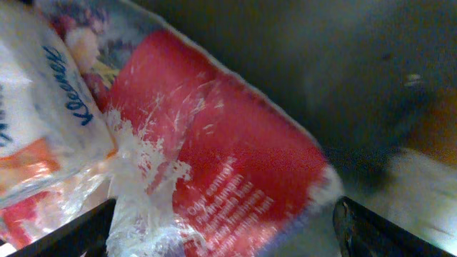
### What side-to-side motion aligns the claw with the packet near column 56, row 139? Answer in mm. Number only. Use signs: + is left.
+47

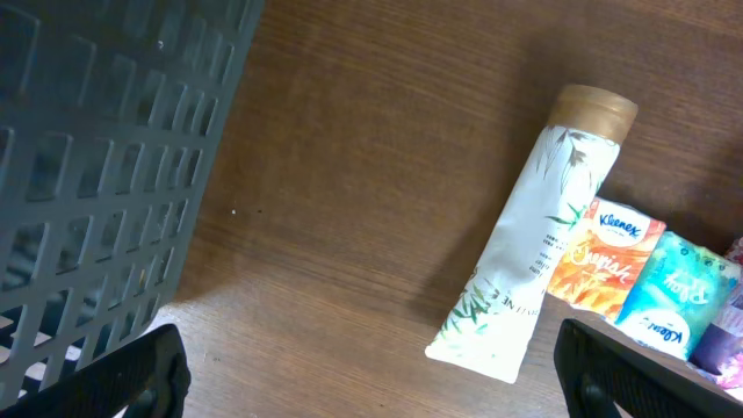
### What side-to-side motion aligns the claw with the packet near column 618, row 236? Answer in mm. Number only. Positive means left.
-168

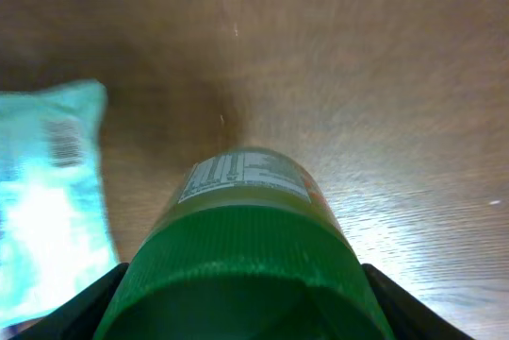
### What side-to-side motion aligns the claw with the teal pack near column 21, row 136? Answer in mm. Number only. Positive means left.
+93

